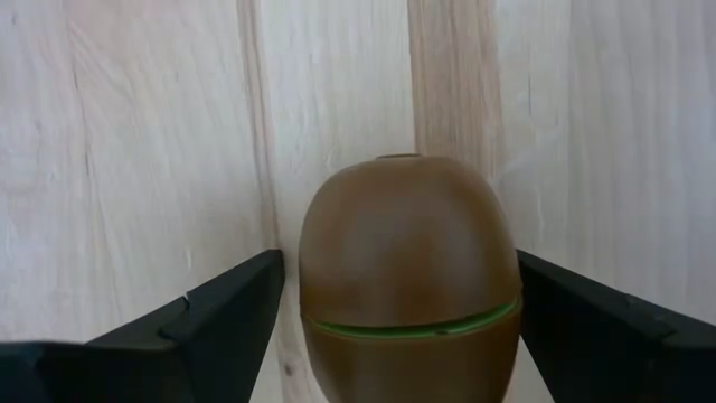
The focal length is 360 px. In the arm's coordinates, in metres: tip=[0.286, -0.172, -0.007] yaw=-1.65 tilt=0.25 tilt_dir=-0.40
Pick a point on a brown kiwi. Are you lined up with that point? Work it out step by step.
Brown kiwi: at (408, 279)
Going straight down, the gripper lands at: (394, 268)
Error right in the image ≈ -0.004 m
Error up in the image ≈ 0.008 m (as if seen from straight overhead; perspective puts the point's pixel below the landing spot)
Image right, in the arm's axes = (cos(yaw), sin(yaw)) = (cos(-1.65), sin(-1.65)) = (-0.079, -0.997)
Image up, in the arm's axes = (-sin(yaw), cos(yaw)) = (0.997, -0.079)
Move = error right × image right + error up × image up = -0.004 × (-0.079, -0.997) + 0.008 × (0.997, -0.079) = (0.008, 0.003) m
Target = tip + move = (0.286, -0.172) + (0.008, 0.003) = (0.294, -0.169) m
Distance to move = √(0.008² + 0.003²) = 0.009 m
Lined up (within 0.02 m)? 0.009 < 0.02, so yes
